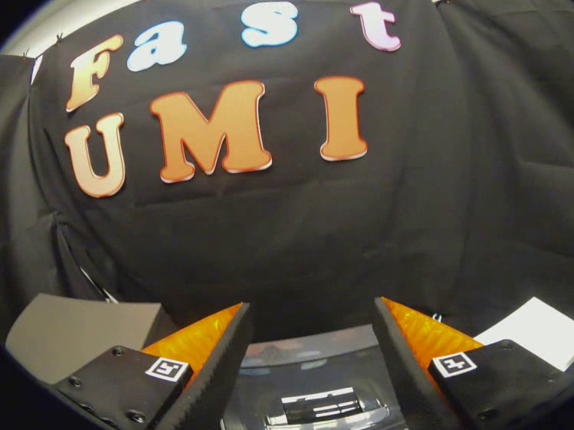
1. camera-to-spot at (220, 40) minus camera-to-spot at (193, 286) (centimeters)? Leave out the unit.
-26.4
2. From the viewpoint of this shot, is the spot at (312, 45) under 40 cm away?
No.
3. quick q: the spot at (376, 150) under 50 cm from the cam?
No.
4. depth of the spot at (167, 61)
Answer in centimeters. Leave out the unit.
65.2
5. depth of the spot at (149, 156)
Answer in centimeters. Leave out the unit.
74.8
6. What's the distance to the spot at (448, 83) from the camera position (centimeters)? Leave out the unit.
74.2
